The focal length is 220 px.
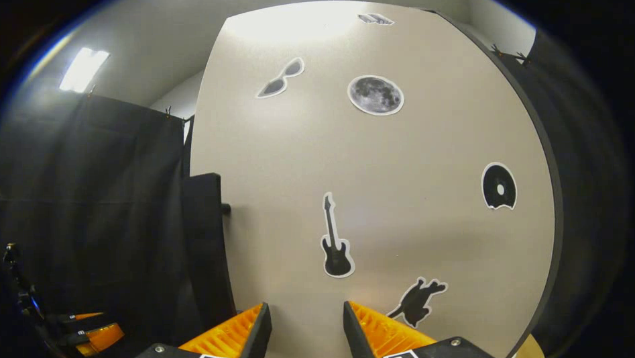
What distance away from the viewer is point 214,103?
186 mm

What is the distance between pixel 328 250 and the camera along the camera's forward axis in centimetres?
13.4

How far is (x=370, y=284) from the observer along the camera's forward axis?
0.12 m

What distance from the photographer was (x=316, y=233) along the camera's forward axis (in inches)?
5.46

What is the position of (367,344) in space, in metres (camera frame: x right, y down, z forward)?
(0.027, 0.089, 0.072)

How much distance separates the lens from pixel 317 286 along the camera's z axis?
0.13 m

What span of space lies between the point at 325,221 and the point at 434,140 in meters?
0.10

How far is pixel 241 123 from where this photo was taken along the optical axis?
17.2cm

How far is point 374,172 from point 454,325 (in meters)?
0.14

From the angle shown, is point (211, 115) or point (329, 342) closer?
point (329, 342)

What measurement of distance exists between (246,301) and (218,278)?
0.129 feet

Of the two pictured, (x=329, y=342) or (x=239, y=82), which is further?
(x=239, y=82)

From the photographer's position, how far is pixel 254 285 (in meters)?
0.14

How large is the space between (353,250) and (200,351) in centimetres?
11.4

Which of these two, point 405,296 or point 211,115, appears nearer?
point 405,296

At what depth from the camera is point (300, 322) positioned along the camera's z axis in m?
0.12

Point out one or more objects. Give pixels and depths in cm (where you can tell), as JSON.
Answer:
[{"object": "handle", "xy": [206, 242]}, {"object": "door", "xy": [409, 215], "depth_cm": 12.8}]

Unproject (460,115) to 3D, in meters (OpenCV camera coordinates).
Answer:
(0.111, -0.060, 0.134)
